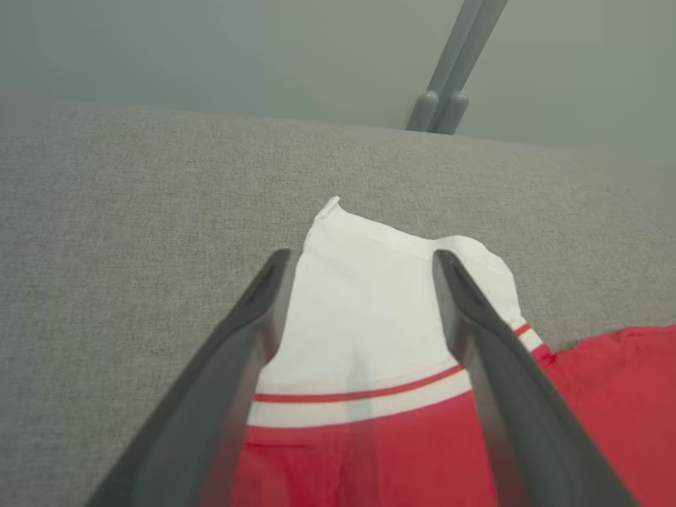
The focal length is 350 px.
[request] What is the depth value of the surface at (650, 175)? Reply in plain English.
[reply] The depth of the surface at (650, 175) is 33.8 cm.
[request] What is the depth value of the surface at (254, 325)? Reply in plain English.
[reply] The depth of the surface at (254, 325) is 8.1 cm.
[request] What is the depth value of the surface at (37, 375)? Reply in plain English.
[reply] The depth of the surface at (37, 375) is 14.8 cm.
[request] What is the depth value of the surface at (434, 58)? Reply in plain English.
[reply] The depth of the surface at (434, 58) is 44.6 cm.
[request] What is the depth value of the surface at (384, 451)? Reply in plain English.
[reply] The depth of the surface at (384, 451) is 14.8 cm.
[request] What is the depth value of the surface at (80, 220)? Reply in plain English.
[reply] The depth of the surface at (80, 220) is 19.2 cm.
